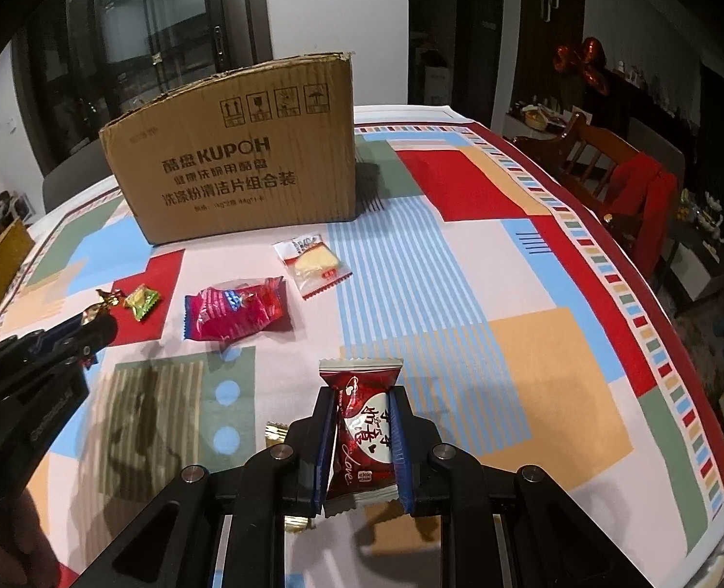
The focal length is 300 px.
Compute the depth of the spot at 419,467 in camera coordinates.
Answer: 6.8 centimeters
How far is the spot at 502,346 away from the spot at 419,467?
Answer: 13.8 centimeters
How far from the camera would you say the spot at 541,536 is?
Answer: 3.9 centimeters
